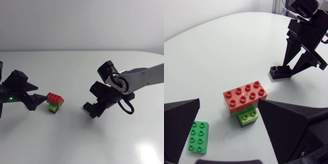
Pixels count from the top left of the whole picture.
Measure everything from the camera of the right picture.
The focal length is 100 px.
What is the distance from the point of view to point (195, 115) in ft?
0.310

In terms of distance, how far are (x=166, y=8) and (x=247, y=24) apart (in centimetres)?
47.3

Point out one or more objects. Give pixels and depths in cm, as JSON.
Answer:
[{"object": "single green brick", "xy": [198, 135], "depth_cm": 15.8}]

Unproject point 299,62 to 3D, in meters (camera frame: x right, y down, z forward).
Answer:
(0.139, -0.046, 0.234)

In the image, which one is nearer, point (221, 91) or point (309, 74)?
point (221, 91)

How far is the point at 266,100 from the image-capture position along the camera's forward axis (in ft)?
0.332

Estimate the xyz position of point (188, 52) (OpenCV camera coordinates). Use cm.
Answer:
(-21.8, -11.4, 34.3)

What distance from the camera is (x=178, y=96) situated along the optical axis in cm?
22.4

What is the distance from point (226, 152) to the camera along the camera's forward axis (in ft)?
0.531

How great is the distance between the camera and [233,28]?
494mm

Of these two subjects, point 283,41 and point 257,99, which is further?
point 283,41

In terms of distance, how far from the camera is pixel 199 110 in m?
0.209

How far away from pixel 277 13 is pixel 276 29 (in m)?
0.484

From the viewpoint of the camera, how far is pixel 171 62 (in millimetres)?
302

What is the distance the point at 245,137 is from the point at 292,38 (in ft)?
0.883

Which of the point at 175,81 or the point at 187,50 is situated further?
the point at 187,50

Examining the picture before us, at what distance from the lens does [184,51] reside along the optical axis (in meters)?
0.345
